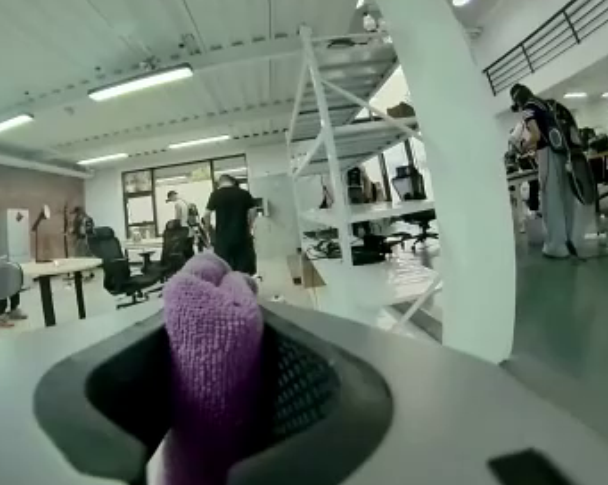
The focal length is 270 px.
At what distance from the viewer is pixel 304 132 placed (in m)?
2.605

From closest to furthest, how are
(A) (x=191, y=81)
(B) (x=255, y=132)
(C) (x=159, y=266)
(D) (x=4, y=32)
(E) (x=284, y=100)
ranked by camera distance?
(D) (x=4, y=32) → (A) (x=191, y=81) → (C) (x=159, y=266) → (E) (x=284, y=100) → (B) (x=255, y=132)

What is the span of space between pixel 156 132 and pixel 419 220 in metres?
4.473

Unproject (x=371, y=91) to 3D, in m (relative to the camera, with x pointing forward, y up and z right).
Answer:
(1.847, 1.080, 0.562)

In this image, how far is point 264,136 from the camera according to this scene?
5.202 meters

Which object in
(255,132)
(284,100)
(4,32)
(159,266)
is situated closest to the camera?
(4,32)

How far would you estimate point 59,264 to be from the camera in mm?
1907

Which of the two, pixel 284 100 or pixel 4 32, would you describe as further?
pixel 284 100

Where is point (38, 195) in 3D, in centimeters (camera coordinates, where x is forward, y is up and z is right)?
(368.8, 61.5, -524.5)

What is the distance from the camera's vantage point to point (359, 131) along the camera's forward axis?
1.267 metres

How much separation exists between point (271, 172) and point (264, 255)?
5.933ft

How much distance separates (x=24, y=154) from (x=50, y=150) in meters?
0.562

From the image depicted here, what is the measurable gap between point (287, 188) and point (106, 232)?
3.885 m

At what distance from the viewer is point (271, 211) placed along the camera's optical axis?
228.59 inches

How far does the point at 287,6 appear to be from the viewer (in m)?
1.845

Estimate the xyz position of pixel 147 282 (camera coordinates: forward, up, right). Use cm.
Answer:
(272.7, -52.9, -169.5)

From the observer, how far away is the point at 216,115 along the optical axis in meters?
4.110

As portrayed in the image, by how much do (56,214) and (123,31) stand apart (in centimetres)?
468.2

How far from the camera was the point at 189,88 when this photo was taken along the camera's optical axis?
296.3cm

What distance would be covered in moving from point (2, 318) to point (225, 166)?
439.1cm

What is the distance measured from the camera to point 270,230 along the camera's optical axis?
5.861m

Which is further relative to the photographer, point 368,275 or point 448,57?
point 368,275

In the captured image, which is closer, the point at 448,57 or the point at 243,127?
the point at 448,57
